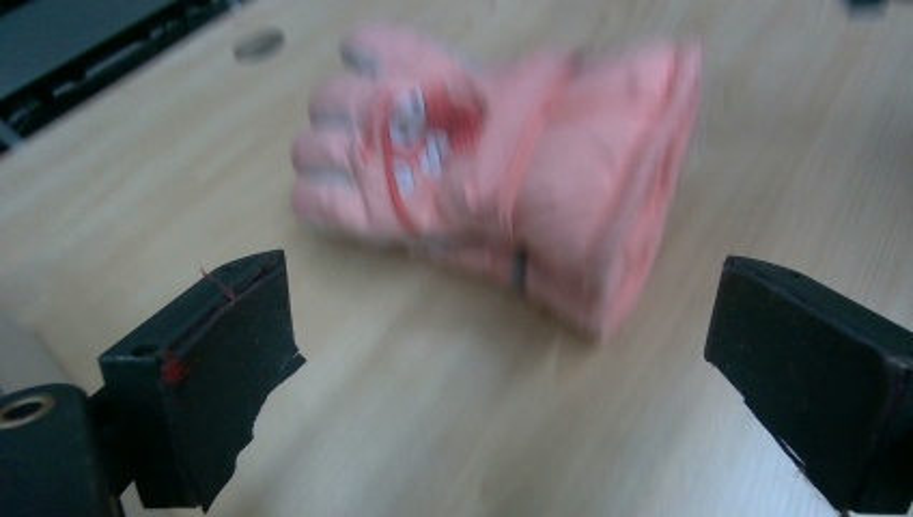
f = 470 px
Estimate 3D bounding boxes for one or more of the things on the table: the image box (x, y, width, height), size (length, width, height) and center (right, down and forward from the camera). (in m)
pink glove: [293, 26, 407, 310], [0.175, 0.093, 0.092], [0.009, -0.040, 0.226] m

